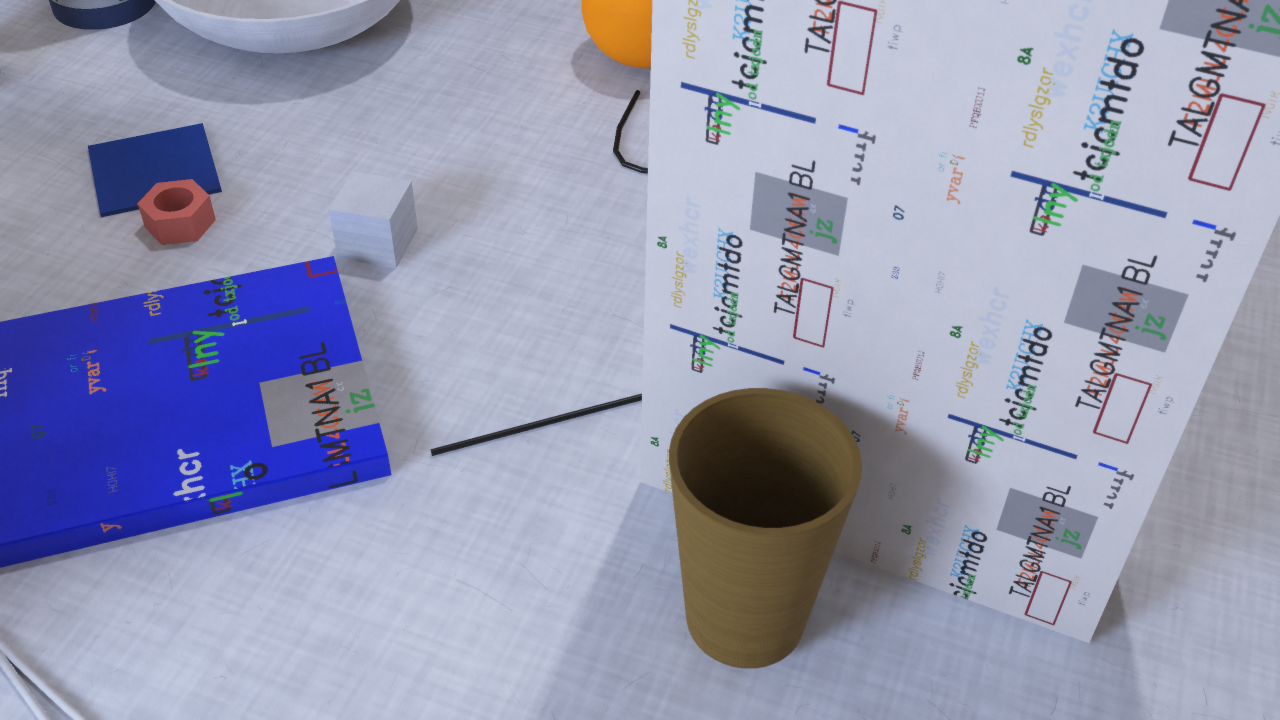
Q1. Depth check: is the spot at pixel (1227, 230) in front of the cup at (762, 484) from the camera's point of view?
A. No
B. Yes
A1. B

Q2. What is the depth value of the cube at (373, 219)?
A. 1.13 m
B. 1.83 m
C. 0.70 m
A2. C

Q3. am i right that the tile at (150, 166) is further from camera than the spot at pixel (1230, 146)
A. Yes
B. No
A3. A

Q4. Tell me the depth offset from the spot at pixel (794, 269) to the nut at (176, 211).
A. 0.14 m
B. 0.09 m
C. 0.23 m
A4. C

